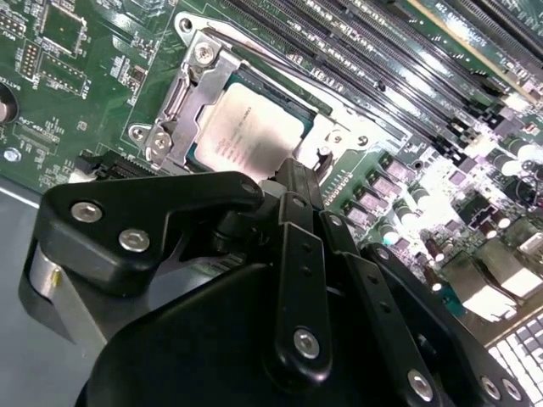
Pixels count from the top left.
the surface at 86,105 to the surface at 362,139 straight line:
133 mm.
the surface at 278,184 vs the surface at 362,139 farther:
The surface at 362,139.
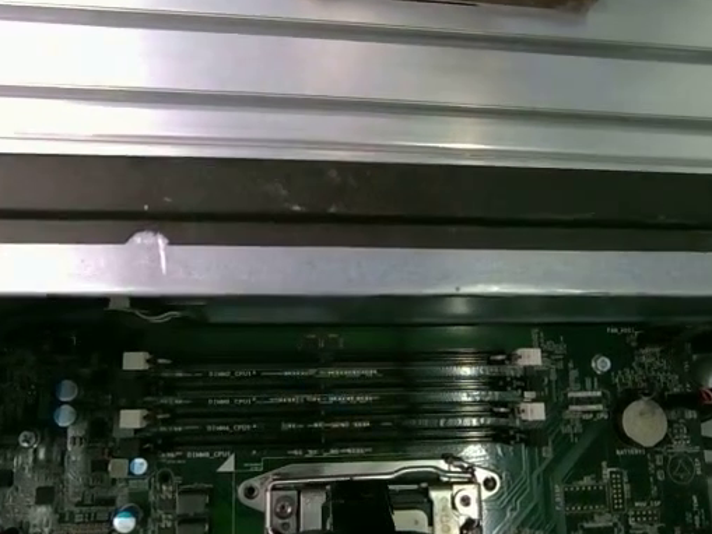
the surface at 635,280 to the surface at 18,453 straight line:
210 mm.
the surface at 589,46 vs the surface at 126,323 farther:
The surface at 589,46.
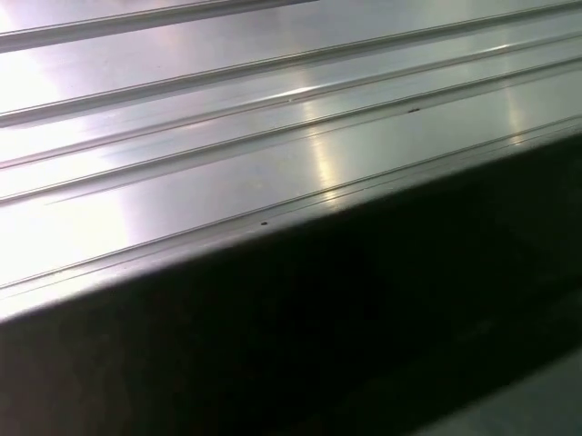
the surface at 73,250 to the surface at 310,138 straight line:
135 mm.
